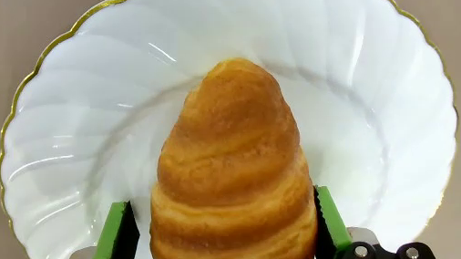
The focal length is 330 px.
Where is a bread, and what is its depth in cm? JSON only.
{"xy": [230, 199], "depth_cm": 10.4}
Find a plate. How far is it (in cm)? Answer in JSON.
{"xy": [83, 118], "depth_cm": 11.7}
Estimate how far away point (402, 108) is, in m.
0.123
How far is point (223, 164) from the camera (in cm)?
10.2
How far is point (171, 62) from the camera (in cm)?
10.9
